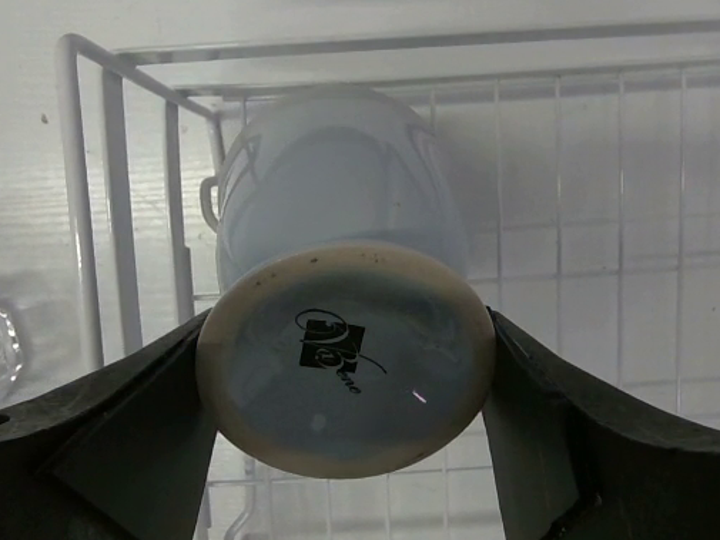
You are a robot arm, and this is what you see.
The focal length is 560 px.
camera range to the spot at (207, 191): 27.4 centimeters
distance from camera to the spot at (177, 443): 11.1 centimeters
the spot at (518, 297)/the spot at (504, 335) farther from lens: the spot at (518, 297)
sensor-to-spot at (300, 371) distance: 12.0 centimeters
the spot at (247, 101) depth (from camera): 26.8 centimeters
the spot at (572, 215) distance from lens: 27.6 centimeters
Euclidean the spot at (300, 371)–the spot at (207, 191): 17.7 centimeters
